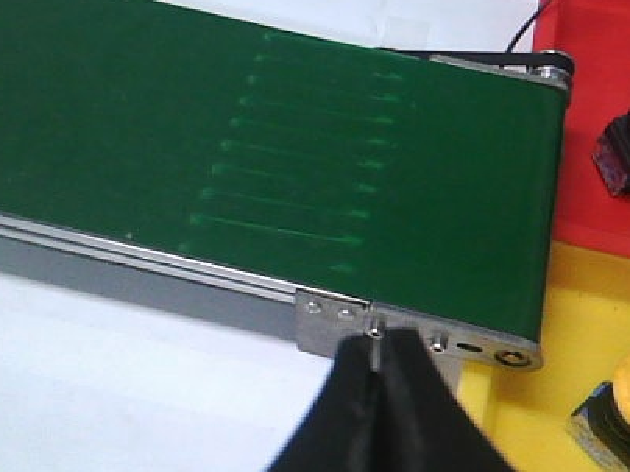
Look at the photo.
Query: what depth is point <506, 424> at
Answer in a sentence.
Result: I'd say 0.385m.
Query: Which one is more distant from the lens: point <11, 293> or point <488, 211>? Tell me briefly.
Result: Point <11, 293>, by depth.
Query: In terms of distance from the camera, by what margin does point <448, 0> exceed point <435, 70>? Answer in a sentence.
Result: It's 0.123m deeper.
Query: How far is point <357, 83> from me, looking through this camera? Tell me briefly.
Result: Depth: 0.404m.
Query: How much distance separates the camera from point <534, 262>? Answer in a sentence.
Result: It's roughly 0.352m from the lens.
